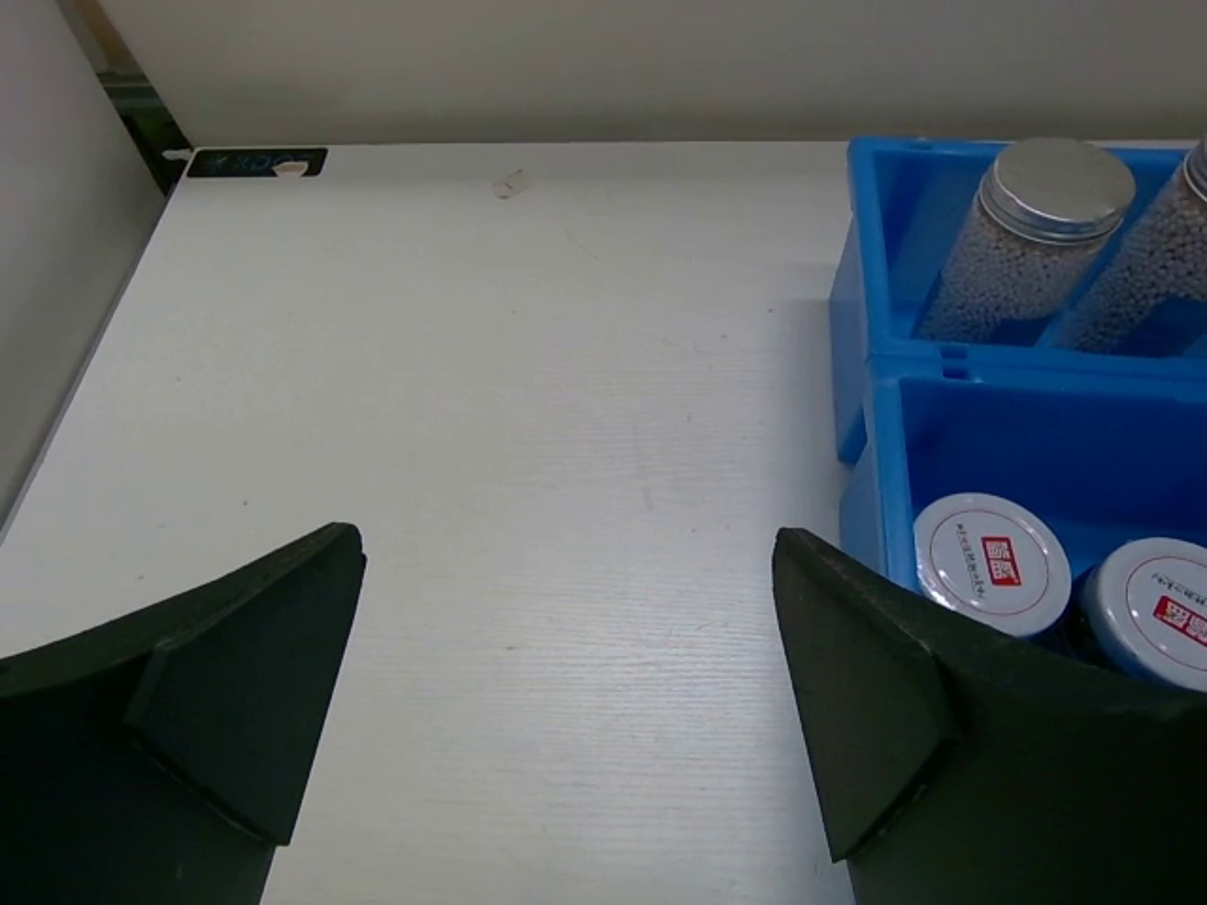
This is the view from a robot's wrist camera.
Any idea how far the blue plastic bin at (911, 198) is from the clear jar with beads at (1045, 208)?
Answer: About 11.5 cm
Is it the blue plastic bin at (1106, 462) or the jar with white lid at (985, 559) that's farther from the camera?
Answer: The blue plastic bin
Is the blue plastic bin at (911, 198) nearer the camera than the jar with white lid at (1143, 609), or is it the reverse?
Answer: The jar with white lid
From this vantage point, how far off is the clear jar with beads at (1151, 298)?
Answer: About 32.6 cm
